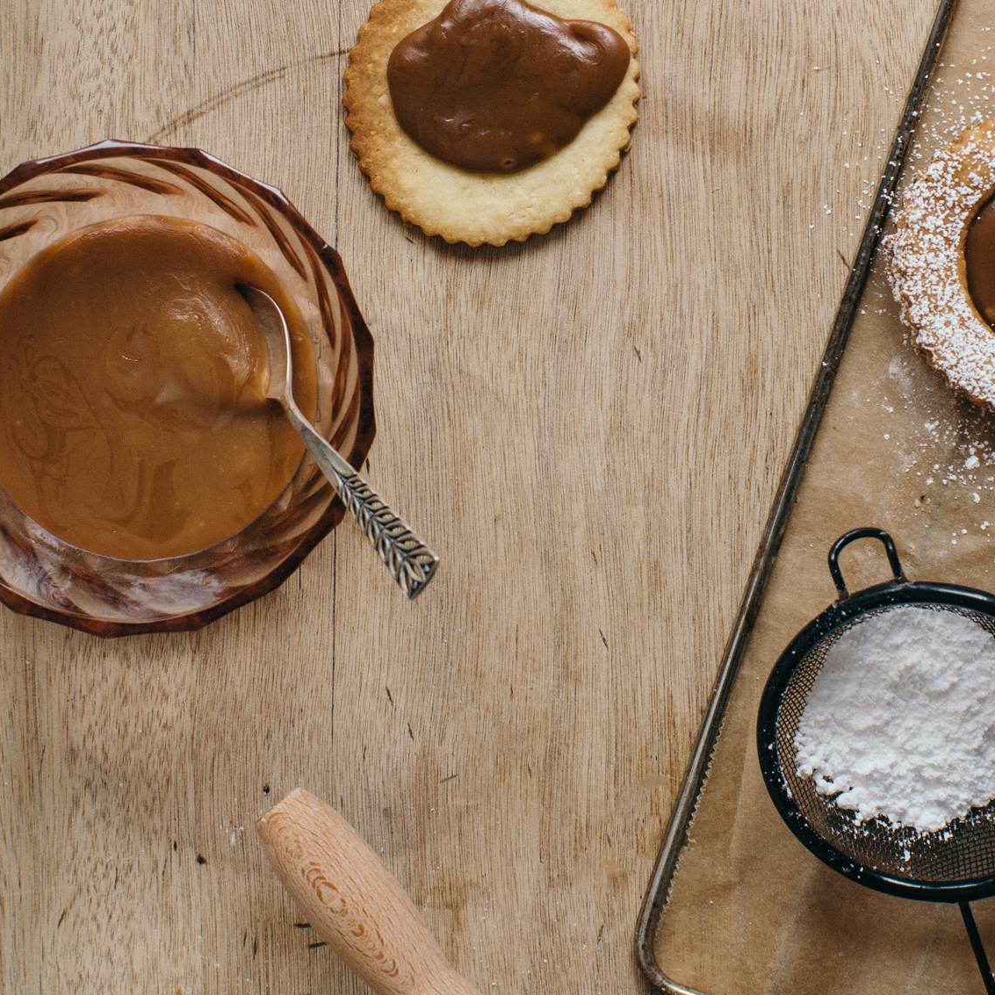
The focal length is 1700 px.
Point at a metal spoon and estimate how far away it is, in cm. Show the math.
Location: (335, 465)
Edges: (235, 283), (420, 592)
Size in pixels = sqrt((420 - 235)^2 + (592 - 283)^2) = 360 px
Real size ≈ 7.4 cm
Distance = focal length * real size / size in pixels = 1700 * 7.4 / 360 = 34.9 cm
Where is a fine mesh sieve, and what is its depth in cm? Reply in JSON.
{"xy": [971, 839], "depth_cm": 36.4}
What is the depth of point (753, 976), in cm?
37.8
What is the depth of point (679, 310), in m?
0.39
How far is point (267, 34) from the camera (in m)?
0.39
